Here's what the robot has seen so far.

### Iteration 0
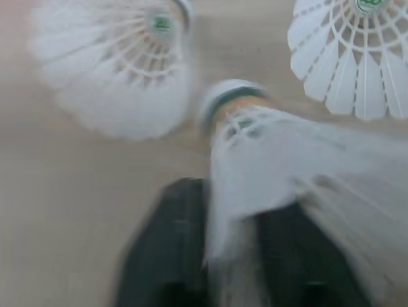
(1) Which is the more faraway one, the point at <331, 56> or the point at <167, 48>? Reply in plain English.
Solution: The more distant is the point at <167, 48>.
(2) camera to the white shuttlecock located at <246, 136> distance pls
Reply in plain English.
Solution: Close to 3.8 in.

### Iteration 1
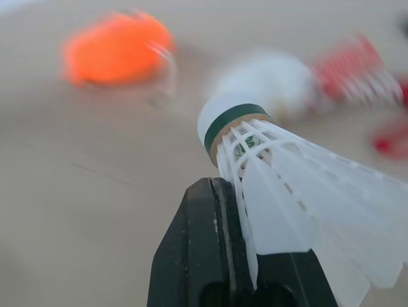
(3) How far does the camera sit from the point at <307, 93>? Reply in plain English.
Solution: That's 8.2 in.
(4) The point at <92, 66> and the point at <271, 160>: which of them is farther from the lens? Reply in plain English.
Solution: The point at <92, 66> lies farther out.
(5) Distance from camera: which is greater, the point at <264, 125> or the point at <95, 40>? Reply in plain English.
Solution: I think the point at <95, 40>.
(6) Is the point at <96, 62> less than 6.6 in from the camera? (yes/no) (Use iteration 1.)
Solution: no

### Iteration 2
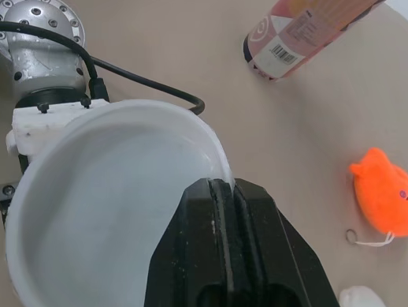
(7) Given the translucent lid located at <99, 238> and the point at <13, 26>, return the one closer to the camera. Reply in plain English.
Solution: the translucent lid located at <99, 238>

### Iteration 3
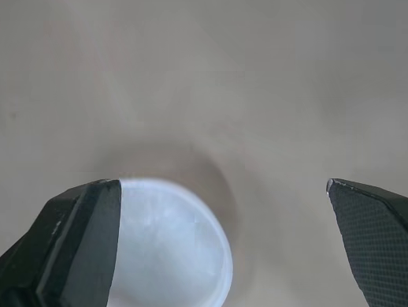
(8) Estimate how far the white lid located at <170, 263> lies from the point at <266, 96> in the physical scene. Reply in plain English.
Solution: My estimate is 3.1 in.
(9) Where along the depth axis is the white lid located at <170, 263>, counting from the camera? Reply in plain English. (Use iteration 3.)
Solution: Roughly 5.1 in from the viewpoint.
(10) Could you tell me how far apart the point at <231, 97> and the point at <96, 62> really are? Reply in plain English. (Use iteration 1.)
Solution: The distance is about 8.2 in.
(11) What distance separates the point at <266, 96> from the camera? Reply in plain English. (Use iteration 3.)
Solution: About 4.6 in from the camera.
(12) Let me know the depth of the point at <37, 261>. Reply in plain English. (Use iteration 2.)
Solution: 3.4 in.
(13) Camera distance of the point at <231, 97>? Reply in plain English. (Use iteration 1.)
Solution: Somewhere near 4.3 in.
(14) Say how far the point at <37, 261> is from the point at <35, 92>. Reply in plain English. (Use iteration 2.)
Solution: roughly 5.7 in
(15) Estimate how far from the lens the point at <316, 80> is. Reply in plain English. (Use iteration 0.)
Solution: 5.1 in or so.
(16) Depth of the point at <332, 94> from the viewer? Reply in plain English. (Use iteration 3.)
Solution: Roughly 4.5 in from the viewpoint.
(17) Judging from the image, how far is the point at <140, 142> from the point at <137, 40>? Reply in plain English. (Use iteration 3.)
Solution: The distance is about 1.5 in.
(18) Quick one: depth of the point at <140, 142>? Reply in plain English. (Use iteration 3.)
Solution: 4.9 in, roughly.
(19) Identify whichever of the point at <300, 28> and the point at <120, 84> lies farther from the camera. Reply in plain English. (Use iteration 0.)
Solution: The point at <120, 84> is further away.
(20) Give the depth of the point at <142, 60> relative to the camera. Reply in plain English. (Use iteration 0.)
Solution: The depth is 6.4 in.
